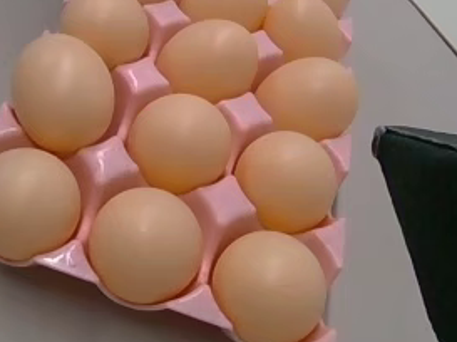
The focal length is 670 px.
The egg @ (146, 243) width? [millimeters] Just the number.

39

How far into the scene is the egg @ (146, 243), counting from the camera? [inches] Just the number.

8.6

